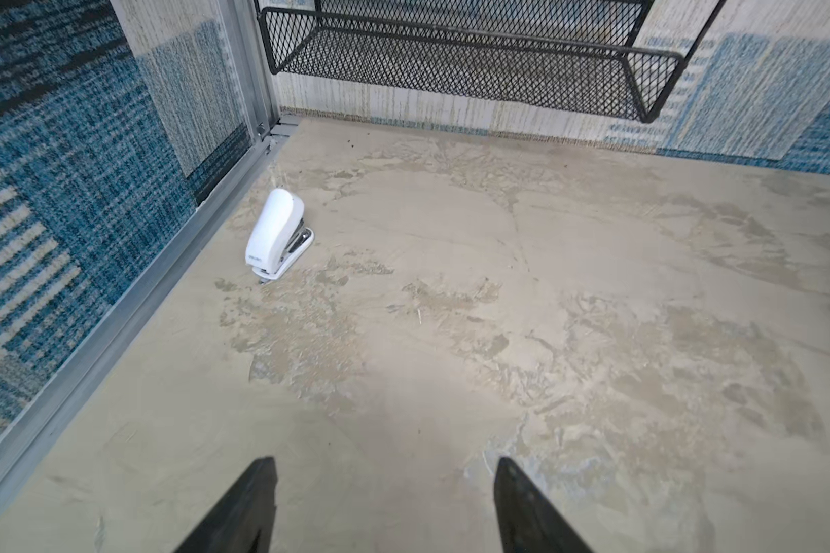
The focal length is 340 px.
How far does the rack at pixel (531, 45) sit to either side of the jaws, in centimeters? Right 14.4 cm.
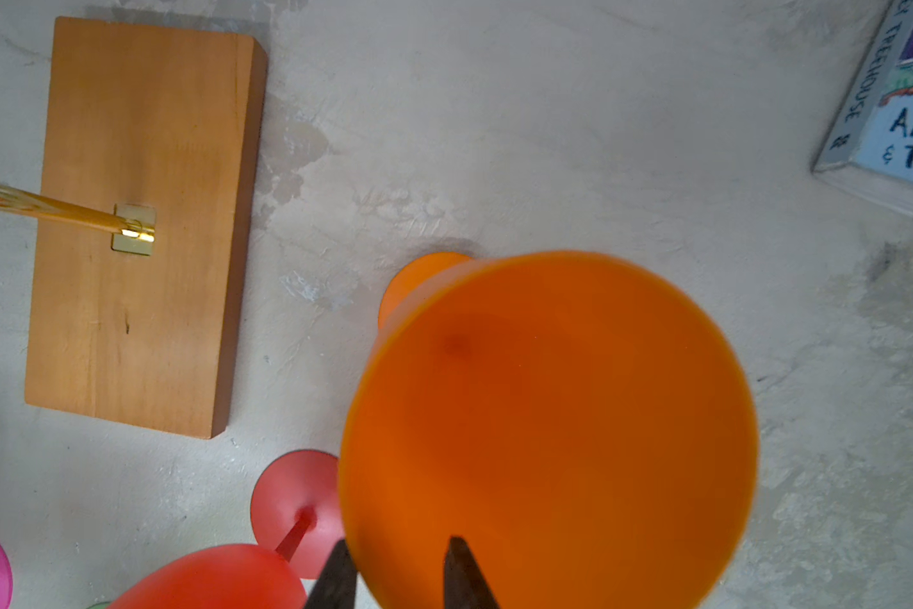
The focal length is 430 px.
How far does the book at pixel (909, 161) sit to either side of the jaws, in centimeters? Right 23.8 cm.
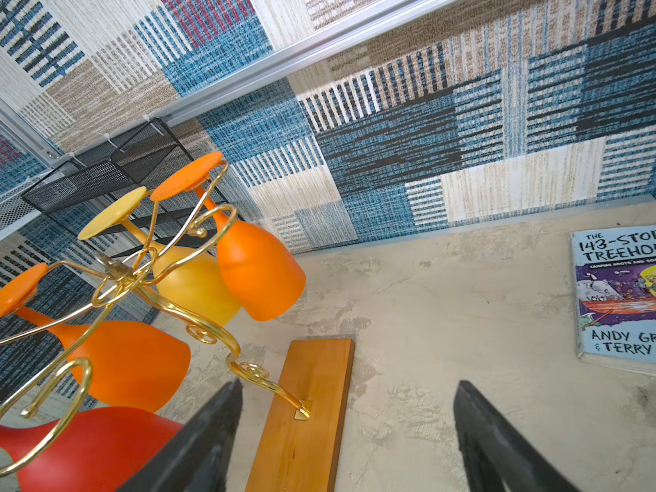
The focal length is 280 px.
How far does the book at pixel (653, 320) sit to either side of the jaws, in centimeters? Right 35.1 cm.
